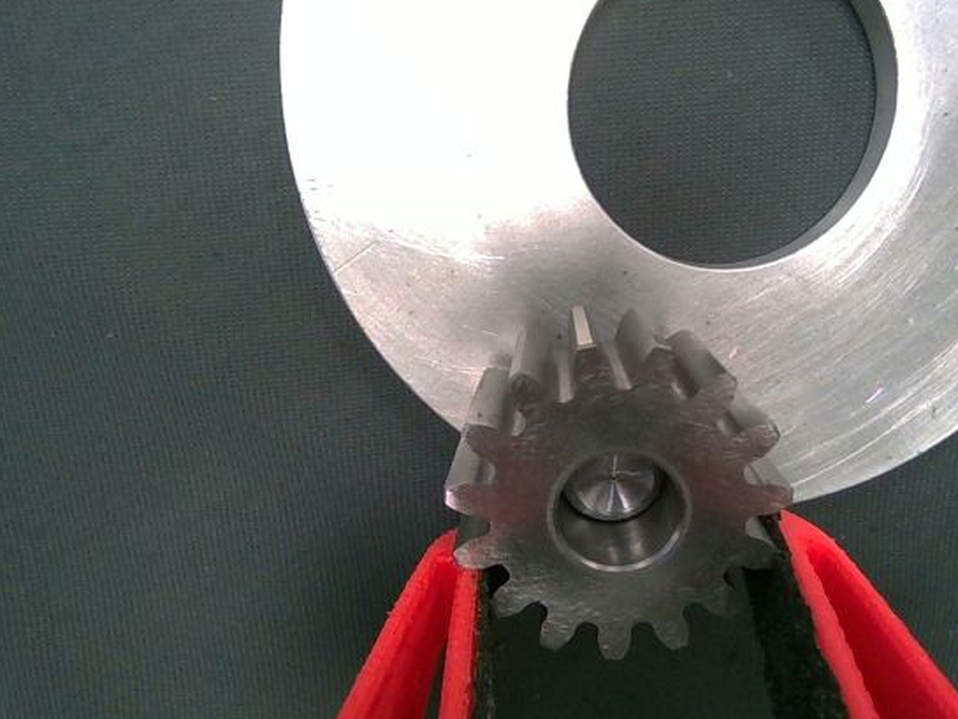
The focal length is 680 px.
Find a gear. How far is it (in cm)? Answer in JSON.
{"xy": [610, 477], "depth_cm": 8.6}
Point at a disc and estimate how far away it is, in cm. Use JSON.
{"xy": [892, 324], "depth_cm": 11.4}
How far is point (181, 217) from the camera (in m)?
0.11
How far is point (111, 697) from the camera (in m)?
0.14
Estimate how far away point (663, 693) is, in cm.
13.9
